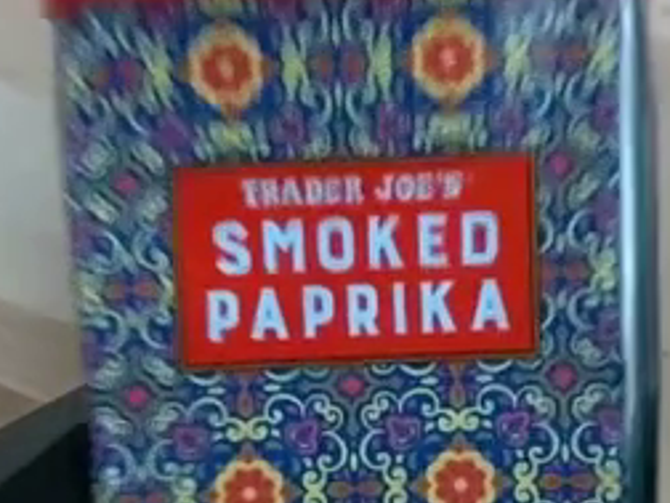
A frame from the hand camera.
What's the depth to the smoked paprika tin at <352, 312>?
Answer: 3.3 in
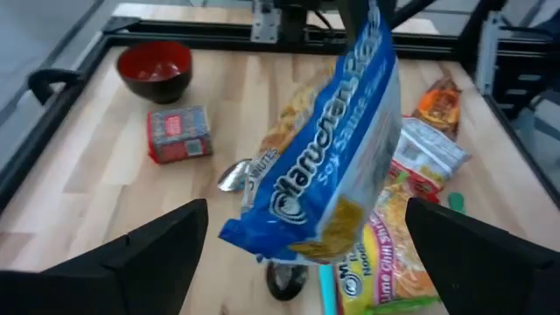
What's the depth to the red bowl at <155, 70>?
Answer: 18.7 in
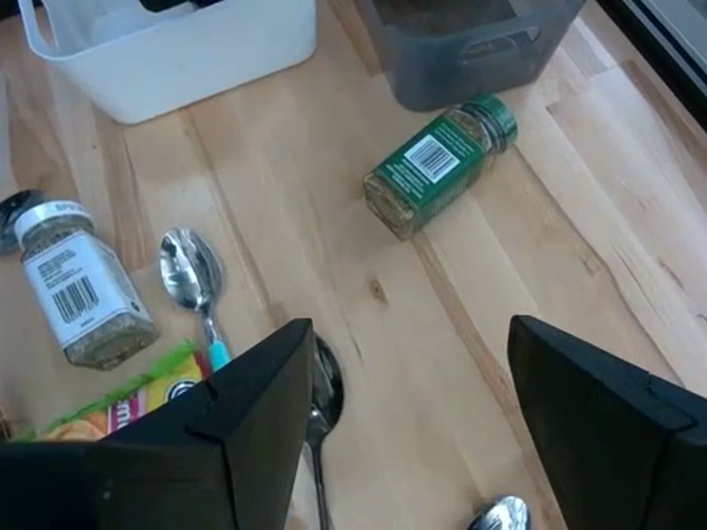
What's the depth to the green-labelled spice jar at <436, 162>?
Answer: 12.0 in
